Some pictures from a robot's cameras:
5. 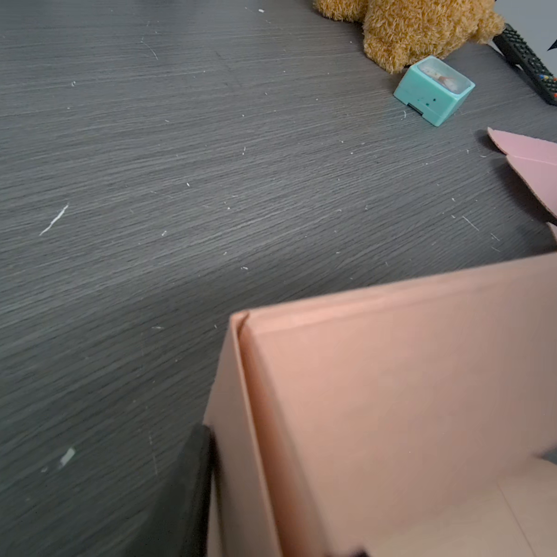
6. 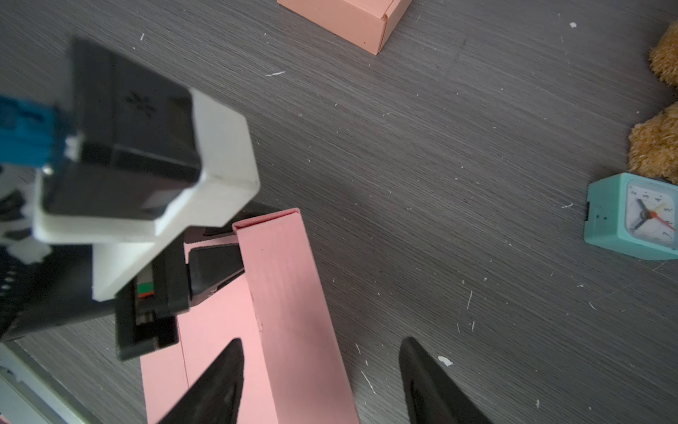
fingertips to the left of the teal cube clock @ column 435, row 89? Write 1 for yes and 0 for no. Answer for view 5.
1
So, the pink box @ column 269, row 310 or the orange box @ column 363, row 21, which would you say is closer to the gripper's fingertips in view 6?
pink box
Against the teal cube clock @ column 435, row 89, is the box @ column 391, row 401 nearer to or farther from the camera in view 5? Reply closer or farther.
closer
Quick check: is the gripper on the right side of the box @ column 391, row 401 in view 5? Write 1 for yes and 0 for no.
0
